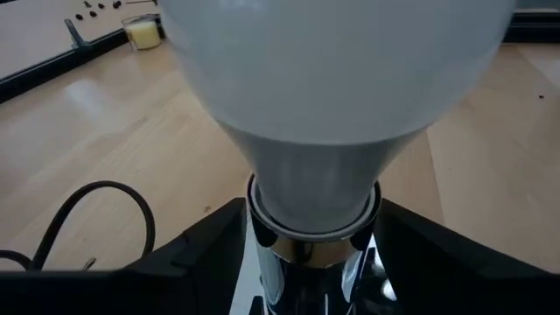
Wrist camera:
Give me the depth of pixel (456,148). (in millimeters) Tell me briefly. Maybe 212 millimetres.
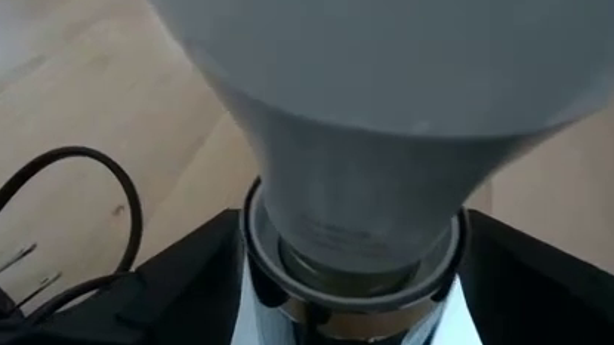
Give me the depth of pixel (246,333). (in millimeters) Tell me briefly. Maybe 155 millimetres.
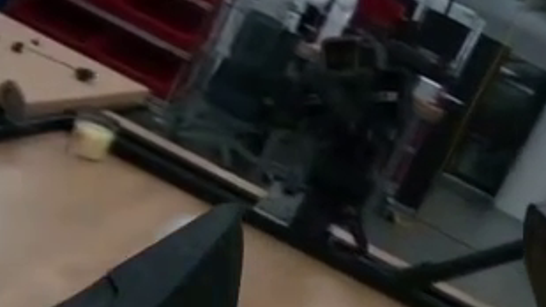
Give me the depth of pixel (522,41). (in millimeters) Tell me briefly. Maybe 4598 millimetres.
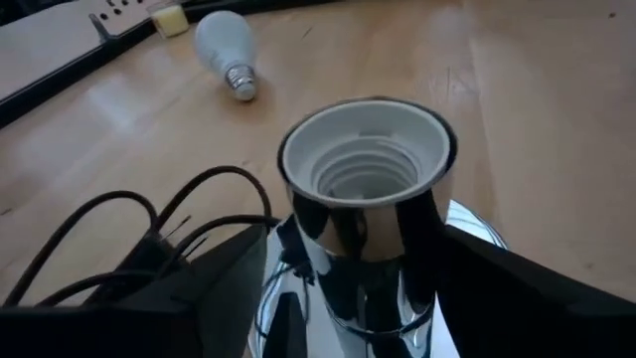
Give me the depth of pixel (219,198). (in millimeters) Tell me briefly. Maybe 199 millimetres.
